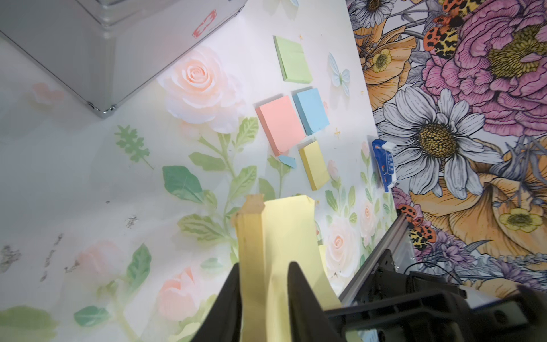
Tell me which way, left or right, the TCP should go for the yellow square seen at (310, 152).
right

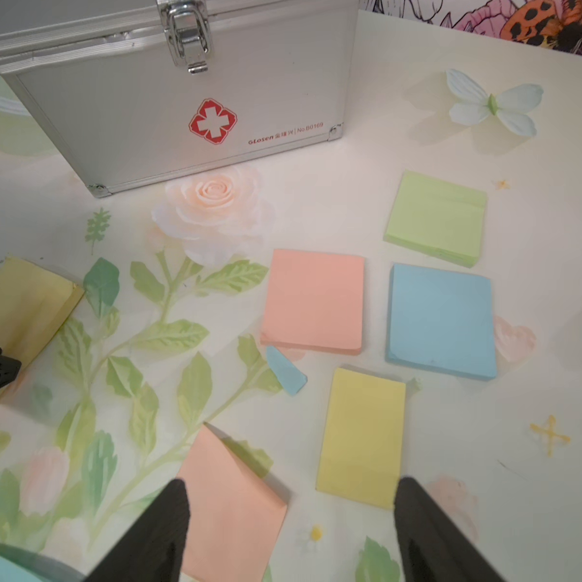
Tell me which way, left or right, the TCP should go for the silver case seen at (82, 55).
left

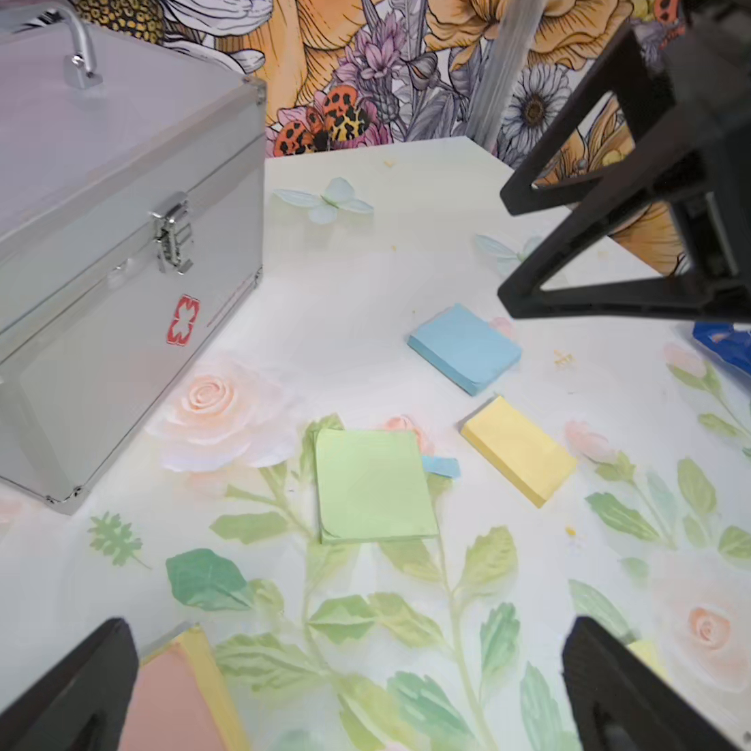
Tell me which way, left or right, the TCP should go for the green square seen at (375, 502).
right

